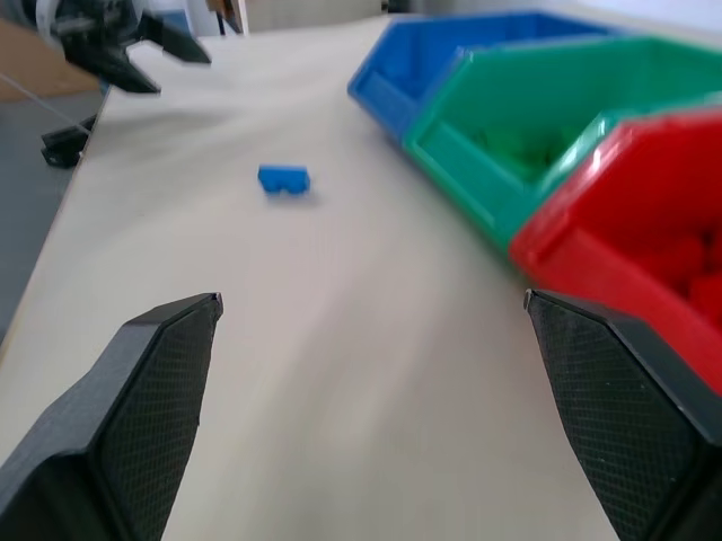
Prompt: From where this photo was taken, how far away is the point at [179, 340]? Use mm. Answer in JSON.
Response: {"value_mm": 78}

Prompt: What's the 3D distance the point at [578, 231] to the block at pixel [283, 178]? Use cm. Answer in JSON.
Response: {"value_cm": 17.6}

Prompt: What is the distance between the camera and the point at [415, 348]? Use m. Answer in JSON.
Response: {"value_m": 0.181}

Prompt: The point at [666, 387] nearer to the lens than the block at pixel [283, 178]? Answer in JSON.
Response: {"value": true}

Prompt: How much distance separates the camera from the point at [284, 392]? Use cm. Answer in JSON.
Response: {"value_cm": 16.9}

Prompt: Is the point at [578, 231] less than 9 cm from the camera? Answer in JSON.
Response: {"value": false}

